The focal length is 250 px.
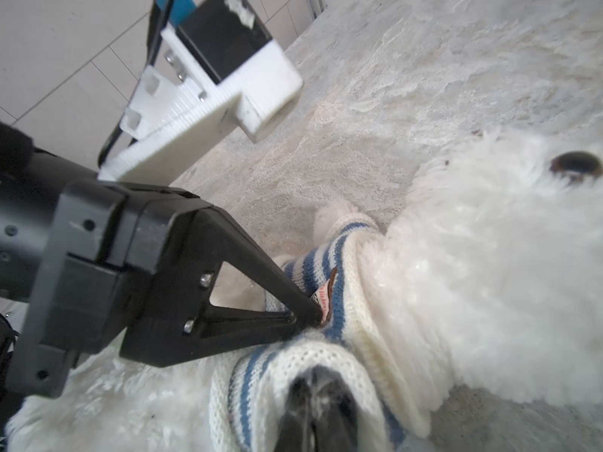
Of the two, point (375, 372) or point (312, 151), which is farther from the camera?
point (312, 151)

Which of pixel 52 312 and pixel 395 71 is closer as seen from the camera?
pixel 52 312

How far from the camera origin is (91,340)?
77 millimetres

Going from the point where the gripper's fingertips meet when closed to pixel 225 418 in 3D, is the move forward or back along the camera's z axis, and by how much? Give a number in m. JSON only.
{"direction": "forward", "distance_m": 0.017}

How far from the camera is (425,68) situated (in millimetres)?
335

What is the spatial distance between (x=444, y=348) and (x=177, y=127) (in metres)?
0.137

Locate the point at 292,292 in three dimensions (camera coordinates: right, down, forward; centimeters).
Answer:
(-0.5, 3.0, 12.1)

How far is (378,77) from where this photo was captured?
371 millimetres

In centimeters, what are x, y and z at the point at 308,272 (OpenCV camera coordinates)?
(0.4, 2.8, 15.4)

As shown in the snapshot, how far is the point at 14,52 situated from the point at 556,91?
659 mm

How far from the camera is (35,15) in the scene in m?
0.388

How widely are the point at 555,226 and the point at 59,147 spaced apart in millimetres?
613

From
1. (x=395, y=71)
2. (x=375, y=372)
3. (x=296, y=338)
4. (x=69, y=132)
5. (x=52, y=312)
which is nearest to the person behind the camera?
(x=52, y=312)

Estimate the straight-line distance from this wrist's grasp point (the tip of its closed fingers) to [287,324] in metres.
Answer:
0.036

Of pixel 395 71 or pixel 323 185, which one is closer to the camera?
pixel 323 185

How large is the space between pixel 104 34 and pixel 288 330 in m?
0.556

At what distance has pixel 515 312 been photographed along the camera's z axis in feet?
0.297

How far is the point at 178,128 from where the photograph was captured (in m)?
0.103

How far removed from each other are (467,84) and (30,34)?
1.923 ft

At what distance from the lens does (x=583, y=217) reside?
87 millimetres

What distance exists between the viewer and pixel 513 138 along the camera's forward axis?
0.372 feet

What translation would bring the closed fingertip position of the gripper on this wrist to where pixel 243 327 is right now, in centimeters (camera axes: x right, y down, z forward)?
(-2.8, -1.1, 2.9)

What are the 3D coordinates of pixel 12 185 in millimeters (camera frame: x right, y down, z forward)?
(-101, -13, 92)

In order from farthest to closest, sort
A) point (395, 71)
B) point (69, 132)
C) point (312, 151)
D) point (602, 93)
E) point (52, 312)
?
point (69, 132), point (395, 71), point (312, 151), point (602, 93), point (52, 312)

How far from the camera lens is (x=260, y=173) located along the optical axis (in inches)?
14.15

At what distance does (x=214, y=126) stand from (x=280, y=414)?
114mm

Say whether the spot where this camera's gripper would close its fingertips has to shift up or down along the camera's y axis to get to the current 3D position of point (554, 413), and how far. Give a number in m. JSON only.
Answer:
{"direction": "down", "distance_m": 0.035}
